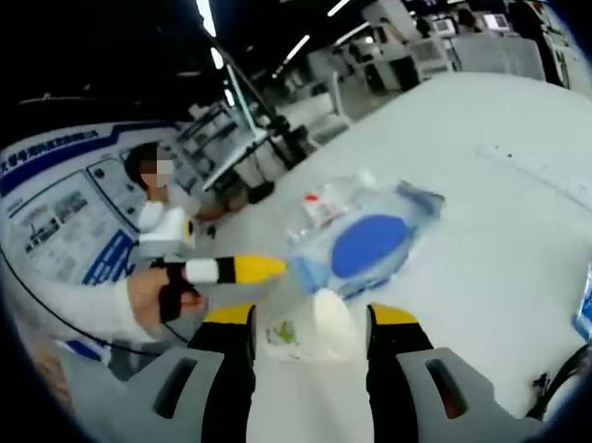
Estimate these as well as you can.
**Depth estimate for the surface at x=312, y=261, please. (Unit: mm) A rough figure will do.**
282 mm

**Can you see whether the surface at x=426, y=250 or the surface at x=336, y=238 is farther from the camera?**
the surface at x=336, y=238

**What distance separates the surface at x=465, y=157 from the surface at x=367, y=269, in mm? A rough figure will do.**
253 mm

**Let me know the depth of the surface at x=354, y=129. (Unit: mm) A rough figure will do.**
578 mm

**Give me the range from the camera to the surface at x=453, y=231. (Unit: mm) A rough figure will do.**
186 mm

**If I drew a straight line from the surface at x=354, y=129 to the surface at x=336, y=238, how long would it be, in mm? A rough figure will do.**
447 mm

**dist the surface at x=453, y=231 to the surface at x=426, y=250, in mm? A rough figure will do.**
43 mm

